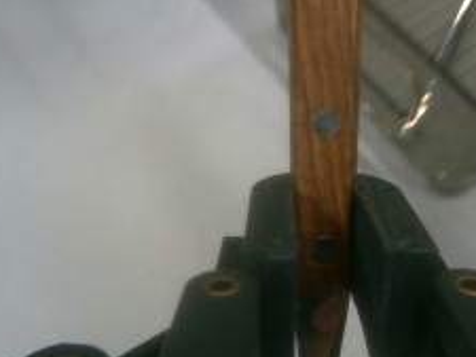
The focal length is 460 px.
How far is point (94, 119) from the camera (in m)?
0.264
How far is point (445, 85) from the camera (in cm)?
16.5
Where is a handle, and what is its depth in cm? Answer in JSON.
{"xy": [324, 85], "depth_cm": 7.9}
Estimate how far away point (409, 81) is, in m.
0.185
